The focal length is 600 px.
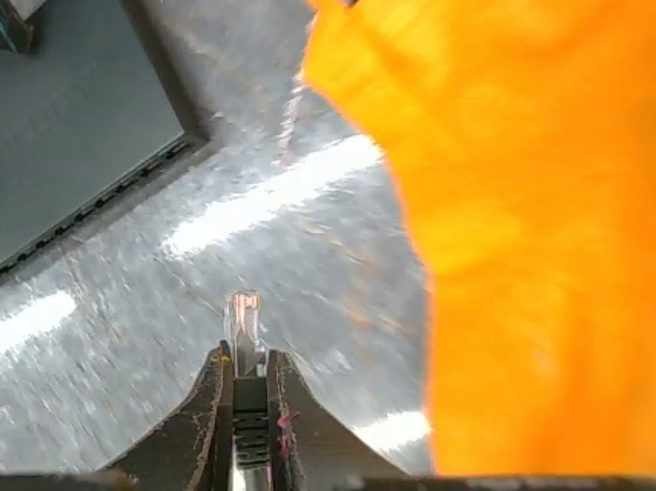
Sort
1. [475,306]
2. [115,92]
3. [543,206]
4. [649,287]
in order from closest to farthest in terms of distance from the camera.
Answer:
1. [649,287]
2. [543,206]
3. [475,306]
4. [115,92]

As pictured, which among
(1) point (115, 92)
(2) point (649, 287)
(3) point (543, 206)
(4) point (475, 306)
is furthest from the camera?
(1) point (115, 92)

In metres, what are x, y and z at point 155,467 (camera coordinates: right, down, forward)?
(-0.023, 0.029, 0.076)

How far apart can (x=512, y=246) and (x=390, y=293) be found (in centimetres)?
6.2

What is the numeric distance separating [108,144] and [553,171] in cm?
19.2

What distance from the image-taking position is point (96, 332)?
0.309 metres

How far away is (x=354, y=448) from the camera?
3.39 inches

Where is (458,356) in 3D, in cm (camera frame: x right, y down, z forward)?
(4.9, 4.2, 23.2)

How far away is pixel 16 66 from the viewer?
293 millimetres

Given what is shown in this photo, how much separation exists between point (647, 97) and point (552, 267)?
6.4 cm

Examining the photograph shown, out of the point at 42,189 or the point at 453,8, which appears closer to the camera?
the point at 453,8

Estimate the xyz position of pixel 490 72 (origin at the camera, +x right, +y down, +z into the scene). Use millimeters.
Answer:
(51, -54, 200)

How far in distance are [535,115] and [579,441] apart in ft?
0.367

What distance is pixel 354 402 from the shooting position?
0.270m

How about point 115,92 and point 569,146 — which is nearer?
point 569,146

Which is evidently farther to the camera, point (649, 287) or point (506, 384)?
point (506, 384)

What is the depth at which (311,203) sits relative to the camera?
0.276m

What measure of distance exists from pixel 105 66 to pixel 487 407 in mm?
223

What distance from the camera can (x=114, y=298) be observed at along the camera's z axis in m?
0.306

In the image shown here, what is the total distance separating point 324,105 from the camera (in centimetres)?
27.4

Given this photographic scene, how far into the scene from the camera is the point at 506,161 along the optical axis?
8.35 inches

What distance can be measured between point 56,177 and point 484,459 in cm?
23.0

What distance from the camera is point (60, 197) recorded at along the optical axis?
0.285 metres
